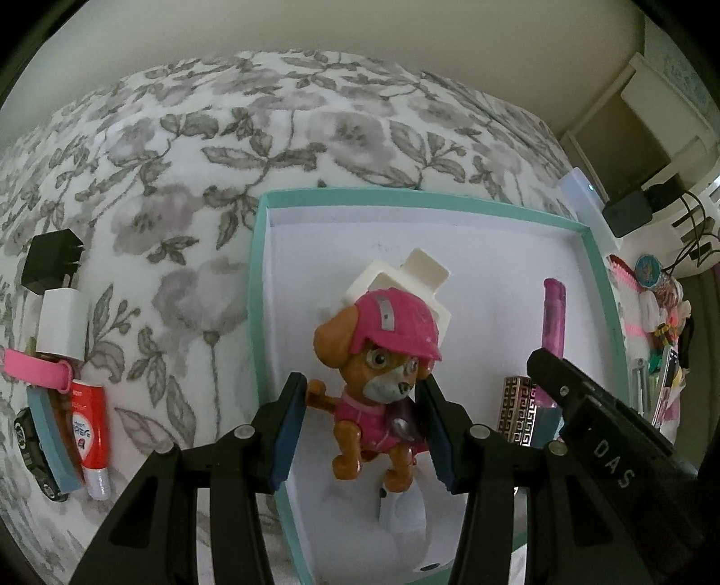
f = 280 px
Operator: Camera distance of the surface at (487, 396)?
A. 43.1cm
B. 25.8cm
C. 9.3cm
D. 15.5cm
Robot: D.
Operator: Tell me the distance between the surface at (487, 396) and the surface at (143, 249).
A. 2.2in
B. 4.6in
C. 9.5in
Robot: C.
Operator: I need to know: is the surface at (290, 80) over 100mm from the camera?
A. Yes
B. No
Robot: A.
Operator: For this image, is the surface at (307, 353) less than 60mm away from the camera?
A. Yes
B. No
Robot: B.
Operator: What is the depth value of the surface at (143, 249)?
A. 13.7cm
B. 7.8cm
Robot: A.
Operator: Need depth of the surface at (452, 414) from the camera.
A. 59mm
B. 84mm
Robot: B.
